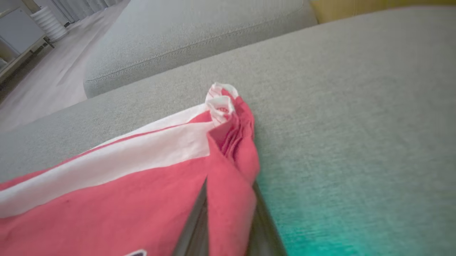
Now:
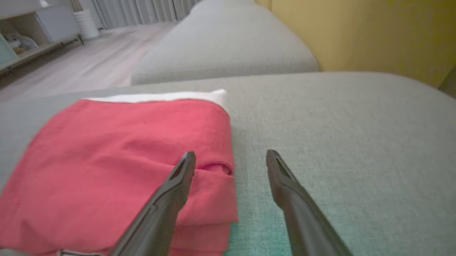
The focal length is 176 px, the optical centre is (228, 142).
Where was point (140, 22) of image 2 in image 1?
[105, 5]
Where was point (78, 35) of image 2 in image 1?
[45, 39]
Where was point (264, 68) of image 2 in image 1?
[240, 33]
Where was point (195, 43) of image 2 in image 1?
[147, 19]
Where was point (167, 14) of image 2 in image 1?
out of view
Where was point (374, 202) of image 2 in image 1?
out of view
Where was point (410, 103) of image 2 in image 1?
out of view
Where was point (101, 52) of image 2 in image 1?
[72, 50]
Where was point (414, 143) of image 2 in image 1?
out of view
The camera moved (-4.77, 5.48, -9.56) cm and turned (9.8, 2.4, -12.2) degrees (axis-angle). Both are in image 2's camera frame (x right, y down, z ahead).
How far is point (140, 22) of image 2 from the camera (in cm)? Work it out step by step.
Match in image 1: (105, 5)
Lens distortion: too large to triangulate
Depth by eye ≈ 301.8 cm
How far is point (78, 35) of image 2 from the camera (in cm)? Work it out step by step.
Match in image 1: (45, 39)
Lens distortion: too large to triangulate
Depth by eye ≈ 229.8 cm
